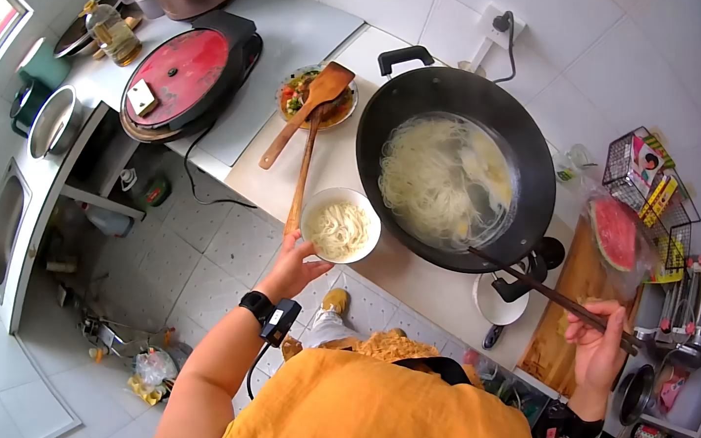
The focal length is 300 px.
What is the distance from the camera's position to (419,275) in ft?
1.955

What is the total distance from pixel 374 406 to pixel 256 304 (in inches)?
10.23

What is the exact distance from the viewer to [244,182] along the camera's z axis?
623 mm

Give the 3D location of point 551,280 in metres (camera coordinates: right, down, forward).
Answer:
(0.486, 0.134, 0.600)

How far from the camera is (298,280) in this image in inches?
18.89

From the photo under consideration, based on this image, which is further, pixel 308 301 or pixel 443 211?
pixel 308 301

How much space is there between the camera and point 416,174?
0.525 m

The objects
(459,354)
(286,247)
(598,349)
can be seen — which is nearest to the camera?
(598,349)

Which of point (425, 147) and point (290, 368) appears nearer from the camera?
point (290, 368)

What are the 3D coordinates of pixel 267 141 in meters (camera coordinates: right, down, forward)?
(-0.179, -0.172, 0.625)

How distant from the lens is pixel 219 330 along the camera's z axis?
353 millimetres

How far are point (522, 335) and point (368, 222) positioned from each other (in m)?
0.434

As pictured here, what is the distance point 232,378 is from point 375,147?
422 mm

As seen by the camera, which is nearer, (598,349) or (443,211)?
(598,349)

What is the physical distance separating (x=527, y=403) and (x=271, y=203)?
1407 millimetres

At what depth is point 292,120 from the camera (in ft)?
1.920

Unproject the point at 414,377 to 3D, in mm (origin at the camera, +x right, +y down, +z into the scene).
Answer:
(63, 151, 257)

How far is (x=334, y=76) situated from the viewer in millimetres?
599

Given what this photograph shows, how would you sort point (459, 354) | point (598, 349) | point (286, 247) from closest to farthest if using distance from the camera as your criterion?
point (598, 349) → point (286, 247) → point (459, 354)

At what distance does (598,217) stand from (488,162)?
15.01 inches

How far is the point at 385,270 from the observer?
1.979 feet

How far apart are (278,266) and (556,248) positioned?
0.591 m

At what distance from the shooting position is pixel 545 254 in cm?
59.0
